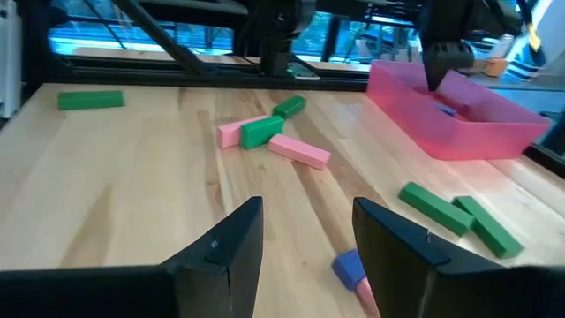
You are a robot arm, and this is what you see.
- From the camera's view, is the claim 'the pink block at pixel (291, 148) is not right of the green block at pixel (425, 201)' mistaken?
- No.
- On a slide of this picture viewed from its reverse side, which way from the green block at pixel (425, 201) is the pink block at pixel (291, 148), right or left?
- Right.
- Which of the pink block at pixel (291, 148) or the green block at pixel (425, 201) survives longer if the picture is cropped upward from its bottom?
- The pink block.
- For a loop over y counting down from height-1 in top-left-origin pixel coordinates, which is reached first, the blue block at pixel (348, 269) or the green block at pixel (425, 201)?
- The blue block.
